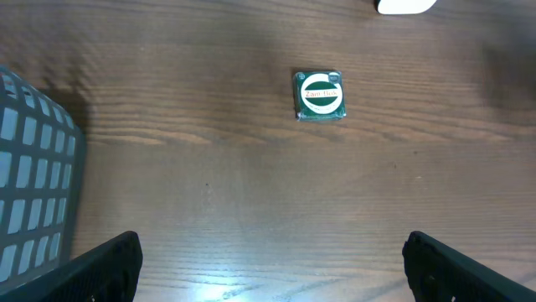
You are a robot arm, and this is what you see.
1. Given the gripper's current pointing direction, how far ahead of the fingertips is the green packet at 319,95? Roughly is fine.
29 cm
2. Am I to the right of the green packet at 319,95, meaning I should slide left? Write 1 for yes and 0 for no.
0
